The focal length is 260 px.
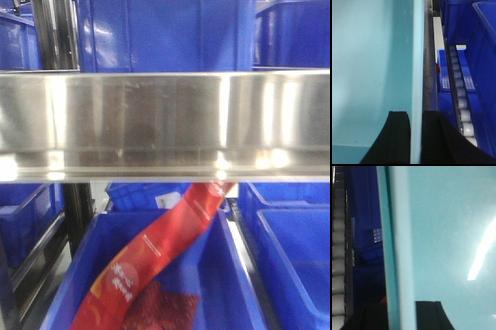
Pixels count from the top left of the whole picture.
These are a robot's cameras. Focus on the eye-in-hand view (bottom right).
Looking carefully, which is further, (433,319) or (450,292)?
(450,292)

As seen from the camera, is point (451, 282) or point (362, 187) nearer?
point (451, 282)

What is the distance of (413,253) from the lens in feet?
0.64

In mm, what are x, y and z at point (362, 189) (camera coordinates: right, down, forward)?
(-91, -104, 460)

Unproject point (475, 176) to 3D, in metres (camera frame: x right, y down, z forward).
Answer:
(0.046, -0.054, 0.202)

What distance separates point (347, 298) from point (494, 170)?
31.3 centimetres

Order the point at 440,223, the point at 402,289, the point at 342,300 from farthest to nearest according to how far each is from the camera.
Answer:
1. the point at 342,300
2. the point at 440,223
3. the point at 402,289

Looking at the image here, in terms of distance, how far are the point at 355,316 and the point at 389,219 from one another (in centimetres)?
3.8

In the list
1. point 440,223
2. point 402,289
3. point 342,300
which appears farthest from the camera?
point 342,300

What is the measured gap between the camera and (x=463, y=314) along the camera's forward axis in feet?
0.66

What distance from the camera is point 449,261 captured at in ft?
0.65

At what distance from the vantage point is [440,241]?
0.647ft

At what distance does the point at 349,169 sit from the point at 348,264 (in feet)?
0.55

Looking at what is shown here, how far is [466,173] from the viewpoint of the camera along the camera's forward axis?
0.20 m

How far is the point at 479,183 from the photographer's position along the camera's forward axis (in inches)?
7.95

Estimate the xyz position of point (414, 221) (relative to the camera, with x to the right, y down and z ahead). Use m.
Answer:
(0.001, -0.020, 0.196)

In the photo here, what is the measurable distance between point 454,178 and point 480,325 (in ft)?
0.37

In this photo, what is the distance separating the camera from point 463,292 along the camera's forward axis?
0.656 feet

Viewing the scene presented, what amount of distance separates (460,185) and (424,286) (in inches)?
3.22

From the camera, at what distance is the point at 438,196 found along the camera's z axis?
0.20 meters

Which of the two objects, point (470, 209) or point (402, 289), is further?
point (470, 209)

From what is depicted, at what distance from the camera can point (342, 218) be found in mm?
529

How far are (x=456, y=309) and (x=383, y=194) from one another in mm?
124
